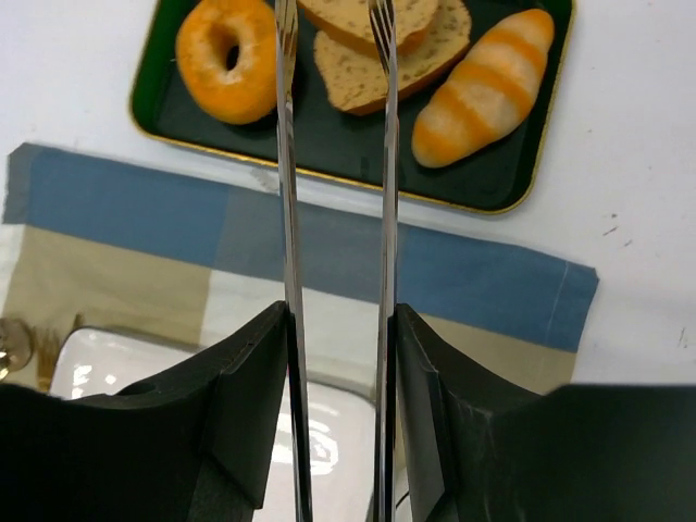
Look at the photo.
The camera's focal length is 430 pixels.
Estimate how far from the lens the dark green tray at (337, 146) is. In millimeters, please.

325 mm.

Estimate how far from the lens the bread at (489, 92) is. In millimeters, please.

279 mm.

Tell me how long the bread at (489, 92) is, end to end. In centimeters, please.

12.8 cm.

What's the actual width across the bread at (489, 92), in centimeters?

5.9 cm.

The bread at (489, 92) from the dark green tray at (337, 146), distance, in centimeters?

11.4 cm.

